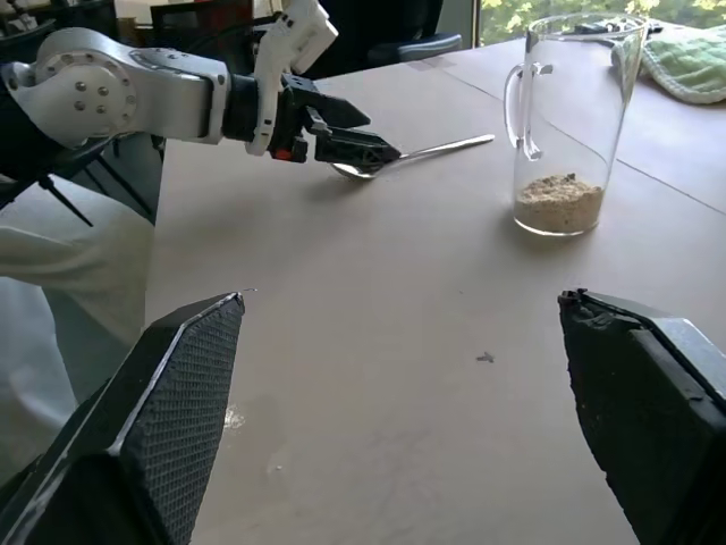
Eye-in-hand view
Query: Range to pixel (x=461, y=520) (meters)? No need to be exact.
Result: 0.17
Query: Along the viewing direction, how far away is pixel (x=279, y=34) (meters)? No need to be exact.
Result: 0.32
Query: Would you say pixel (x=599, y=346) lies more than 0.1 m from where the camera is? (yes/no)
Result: no
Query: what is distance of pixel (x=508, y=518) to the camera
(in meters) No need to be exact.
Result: 0.17
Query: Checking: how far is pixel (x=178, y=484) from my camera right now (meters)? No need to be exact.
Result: 0.07
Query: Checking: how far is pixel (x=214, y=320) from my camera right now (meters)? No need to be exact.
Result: 0.09
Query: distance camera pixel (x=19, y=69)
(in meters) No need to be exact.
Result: 0.28
